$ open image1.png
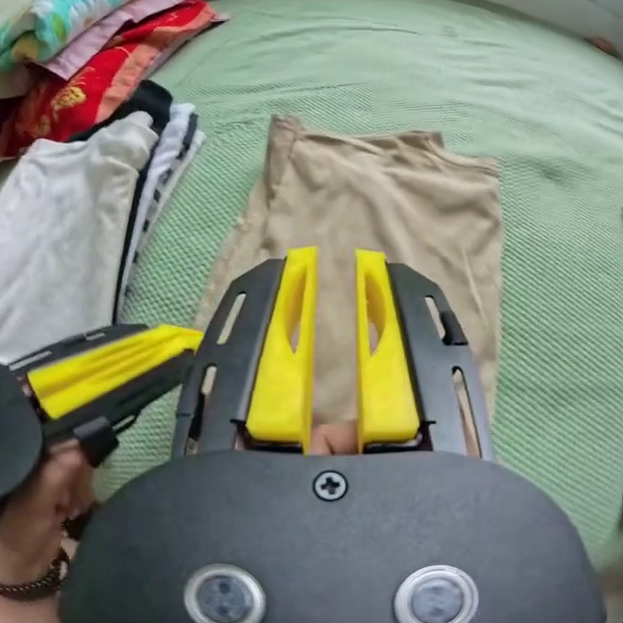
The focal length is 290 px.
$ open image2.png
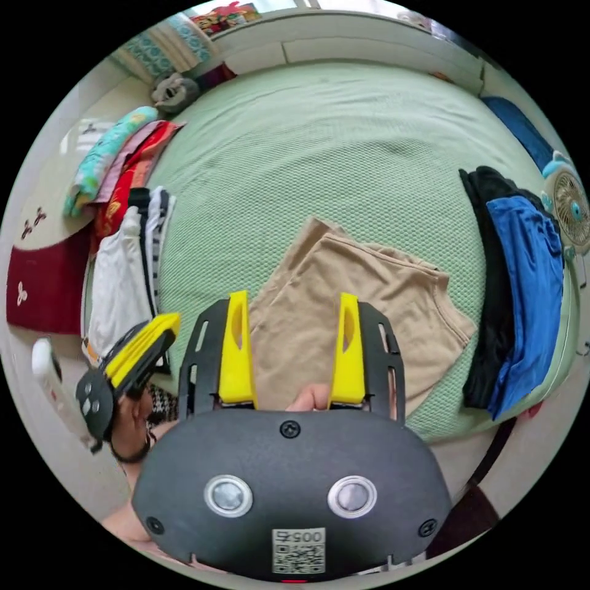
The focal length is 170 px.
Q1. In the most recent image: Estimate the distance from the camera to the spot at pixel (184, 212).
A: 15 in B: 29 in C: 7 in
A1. A

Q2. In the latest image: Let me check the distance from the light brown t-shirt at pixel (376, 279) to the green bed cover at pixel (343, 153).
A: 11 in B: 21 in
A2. A

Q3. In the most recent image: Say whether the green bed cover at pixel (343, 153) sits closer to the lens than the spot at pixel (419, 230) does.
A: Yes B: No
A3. B

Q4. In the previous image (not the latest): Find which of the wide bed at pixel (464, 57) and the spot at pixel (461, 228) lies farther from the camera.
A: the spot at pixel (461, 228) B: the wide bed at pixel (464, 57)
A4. B

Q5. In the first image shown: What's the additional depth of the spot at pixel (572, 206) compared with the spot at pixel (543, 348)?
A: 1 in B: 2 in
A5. B

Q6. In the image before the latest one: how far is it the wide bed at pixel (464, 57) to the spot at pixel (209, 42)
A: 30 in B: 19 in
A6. A

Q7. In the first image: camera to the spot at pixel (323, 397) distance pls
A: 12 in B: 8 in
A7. A

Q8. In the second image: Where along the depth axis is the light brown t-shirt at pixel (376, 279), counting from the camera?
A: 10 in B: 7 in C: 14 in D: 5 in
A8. A

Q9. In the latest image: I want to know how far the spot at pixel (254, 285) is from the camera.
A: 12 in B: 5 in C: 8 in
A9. A

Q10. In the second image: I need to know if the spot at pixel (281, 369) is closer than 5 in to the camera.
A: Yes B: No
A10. B

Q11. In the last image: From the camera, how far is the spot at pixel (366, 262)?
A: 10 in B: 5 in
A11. A

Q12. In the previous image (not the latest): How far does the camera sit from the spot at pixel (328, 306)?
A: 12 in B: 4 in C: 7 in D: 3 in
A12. A

